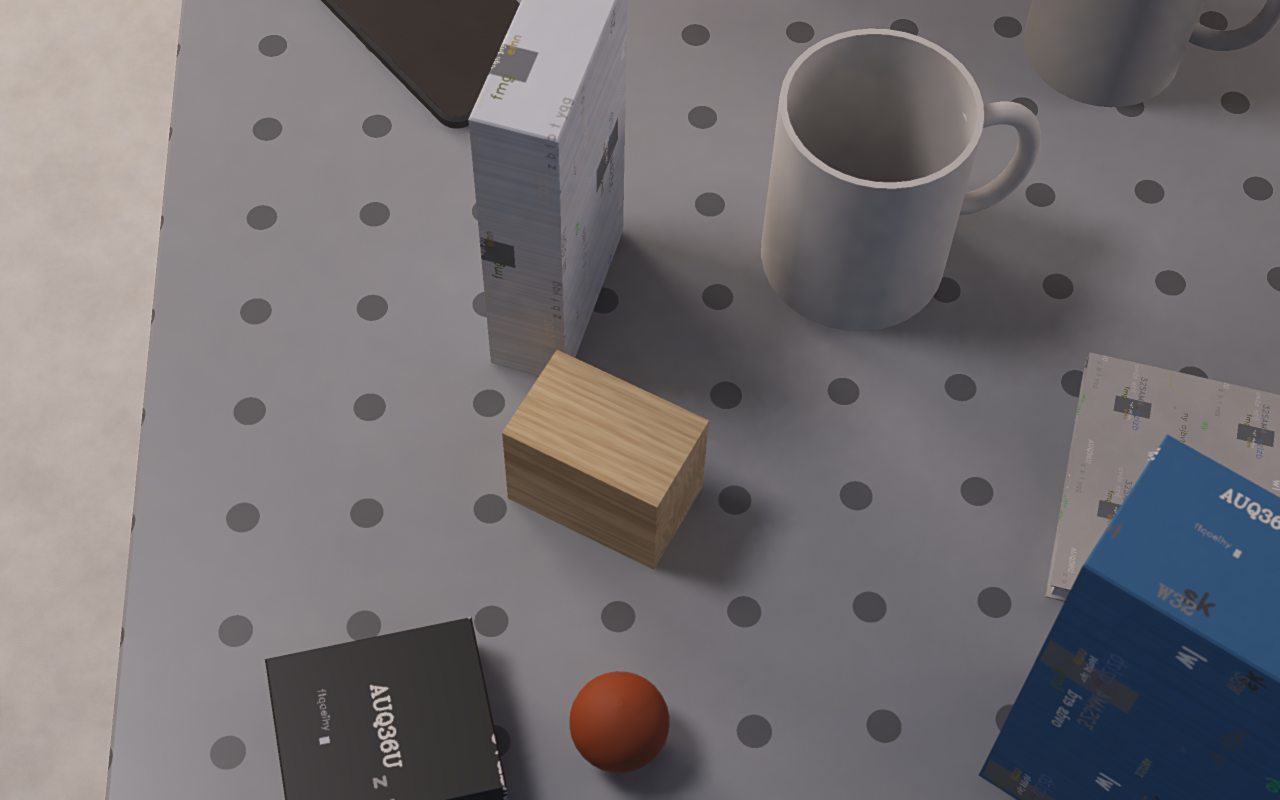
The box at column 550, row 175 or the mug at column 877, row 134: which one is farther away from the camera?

the mug

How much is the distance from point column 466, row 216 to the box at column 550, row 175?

18.3 cm

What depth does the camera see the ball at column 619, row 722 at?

73.9 cm

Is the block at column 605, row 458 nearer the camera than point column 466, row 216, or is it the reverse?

the block at column 605, row 458

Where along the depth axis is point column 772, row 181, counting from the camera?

84.5 cm

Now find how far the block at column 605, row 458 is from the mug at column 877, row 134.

22.1 cm

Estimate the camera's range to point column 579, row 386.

79.4 cm

